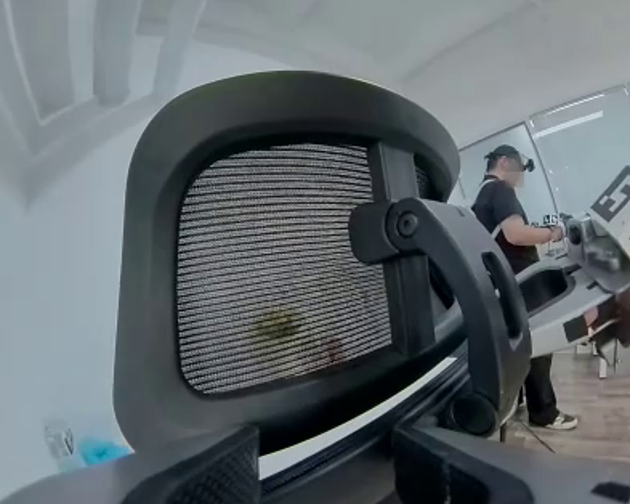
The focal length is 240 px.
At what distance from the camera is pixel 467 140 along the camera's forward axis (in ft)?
7.874

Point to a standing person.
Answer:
[513,251]

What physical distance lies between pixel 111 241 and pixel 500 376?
91.8 centimetres

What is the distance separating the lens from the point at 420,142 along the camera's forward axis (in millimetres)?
130

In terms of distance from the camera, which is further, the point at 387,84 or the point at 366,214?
the point at 387,84

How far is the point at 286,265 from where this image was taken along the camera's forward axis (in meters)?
0.110

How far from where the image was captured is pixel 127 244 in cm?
9.3

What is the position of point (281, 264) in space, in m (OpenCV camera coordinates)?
(-0.015, 0.005, 0.109)

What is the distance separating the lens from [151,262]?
3.65 inches

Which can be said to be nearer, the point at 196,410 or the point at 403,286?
the point at 196,410

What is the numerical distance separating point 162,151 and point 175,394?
0.343 feet

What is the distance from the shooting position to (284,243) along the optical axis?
111mm

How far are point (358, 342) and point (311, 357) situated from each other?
2.3 cm

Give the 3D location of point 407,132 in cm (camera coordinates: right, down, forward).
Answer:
(5.0, -6.7, 12.6)

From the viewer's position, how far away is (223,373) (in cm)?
9.3

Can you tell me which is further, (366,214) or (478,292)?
(366,214)

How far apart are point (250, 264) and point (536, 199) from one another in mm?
2837

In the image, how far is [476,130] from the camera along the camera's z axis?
2249mm
